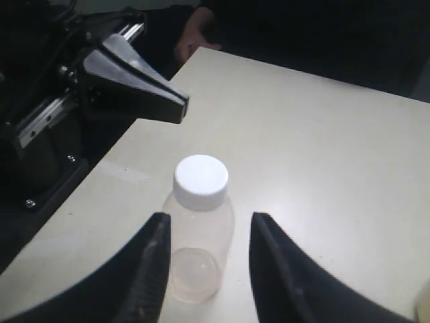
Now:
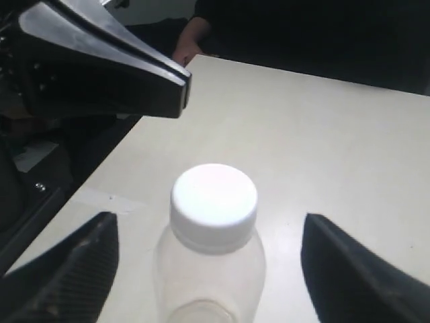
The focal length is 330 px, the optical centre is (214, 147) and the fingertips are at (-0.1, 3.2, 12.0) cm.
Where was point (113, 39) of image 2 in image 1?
[140, 73]
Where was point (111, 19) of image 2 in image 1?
[138, 58]
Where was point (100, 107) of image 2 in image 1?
[129, 114]
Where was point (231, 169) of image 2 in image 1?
[213, 160]
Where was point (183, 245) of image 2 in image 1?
[181, 205]
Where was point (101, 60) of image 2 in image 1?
[132, 88]
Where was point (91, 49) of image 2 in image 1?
[126, 81]
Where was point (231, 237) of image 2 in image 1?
[210, 201]
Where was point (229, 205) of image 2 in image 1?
[210, 182]
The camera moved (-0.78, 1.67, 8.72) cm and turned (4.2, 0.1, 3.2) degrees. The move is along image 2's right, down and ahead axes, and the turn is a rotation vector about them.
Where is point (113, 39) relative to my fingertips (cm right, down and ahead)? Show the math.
Same point in image 1: (140, 73)
Lens distortion: small
Without the rotation = (140, 73) rotated by (-4.2, -0.1, -3.2) degrees = (137, 102)
Parallax in y = 102 - 39 = 63 px
Pixels from centre = 102 - 147 = -45 px
Depth = (focal length * move down - pixels from centre * move ahead) / parallax = (330 * 1.67 - (-45) * 8.72) / 63 = (551.1 - (-392.4)) / 63 = 943.5 / 63 = 15.0 cm
Right of the camera = (x - centre x) * depth / focal length = (113 - 214) * 15.0 / 330 = -4.6 cm
Down from the camera = (y - centre y) * depth / focal length = (39 - 147) * 15.0 / 330 = -4.9 cm
Offset = (right, down, depth) - fingertips = (-4.6, -4.9, 15.0) - (-0.1, 3.2, 12.0) = (-4.5, -8.1, 3.0) cm
Between the fingers? no
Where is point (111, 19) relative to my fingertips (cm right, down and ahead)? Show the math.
Same point in image 1: (138, 58)
Lens distortion: small
Without the rotation = (138, 58) rotated by (-4.2, -0.1, -3.2) degrees = (135, 88)
Parallax in y = 88 - 19 = 69 px
Pixels from centre = 88 - 147 = -59 px
Depth = (focal length * move down - pixels from centre * move ahead) / parallax = (330 * 1.67 - (-59) * 8.72) / 69 = (551.1 - (-514.48)) / 69 = 1065.58 / 69 = 15.4 cm
Right of the camera = (x - centre x) * depth / focal length = (111 - 214) * 15.4 / 330 = -4.8 cm
Down from the camera = (y - centre y) * depth / focal length = (19 - 147) * 15.4 / 330 = -6.0 cm
Offset = (right, down, depth) - fingertips = (-4.8, -6.0, 15.4) - (-0.1, 3.2, 12.0) = (-4.7, -9.2, 3.4) cm
Between the fingers? no
